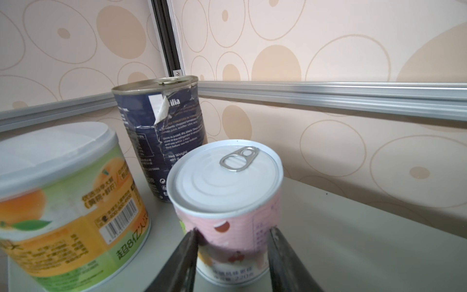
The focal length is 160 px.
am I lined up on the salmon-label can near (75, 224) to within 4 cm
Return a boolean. false
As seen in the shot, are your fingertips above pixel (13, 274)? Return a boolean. True.
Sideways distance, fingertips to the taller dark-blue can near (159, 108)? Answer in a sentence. Compared with the fingertips, the taller dark-blue can near (159, 108) sits off to the side by 5.6 cm left.
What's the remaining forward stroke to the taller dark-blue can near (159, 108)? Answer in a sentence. Depth-wise, along the approach, the taller dark-blue can near (159, 108) lies in front of the fingers by 6.4 cm.
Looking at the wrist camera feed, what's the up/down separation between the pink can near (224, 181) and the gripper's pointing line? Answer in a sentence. Aligning the fingers with the pink can near (224, 181), as seen in the wrist camera, takes a vertical move of 2.6 cm up.
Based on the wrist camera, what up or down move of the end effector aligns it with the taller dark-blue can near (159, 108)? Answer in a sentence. Viewed through the wrist-mounted camera, the taller dark-blue can near (159, 108) is displaced vertically from the gripper's boresight by 5.3 cm up.
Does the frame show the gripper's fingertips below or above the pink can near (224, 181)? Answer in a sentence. The gripper's fingertips appear below the pink can near (224, 181) in the frame.
